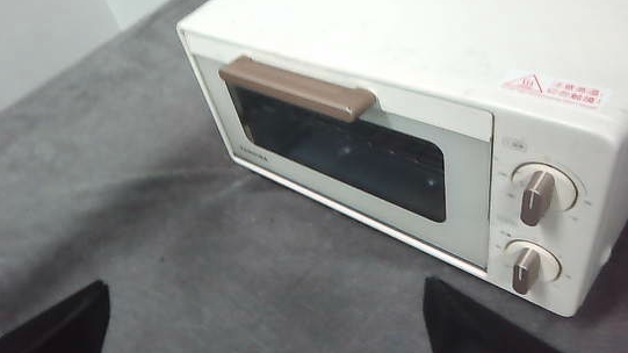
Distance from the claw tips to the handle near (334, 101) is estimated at 253 mm.
